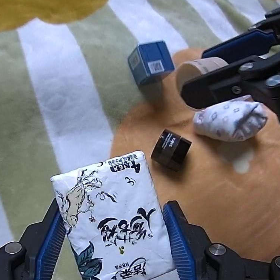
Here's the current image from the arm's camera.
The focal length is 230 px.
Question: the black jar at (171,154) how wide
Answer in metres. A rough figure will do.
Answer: approximately 0.03 m

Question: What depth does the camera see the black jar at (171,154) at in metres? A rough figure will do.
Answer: approximately 0.22 m

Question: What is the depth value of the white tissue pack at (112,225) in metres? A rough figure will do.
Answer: approximately 0.10 m

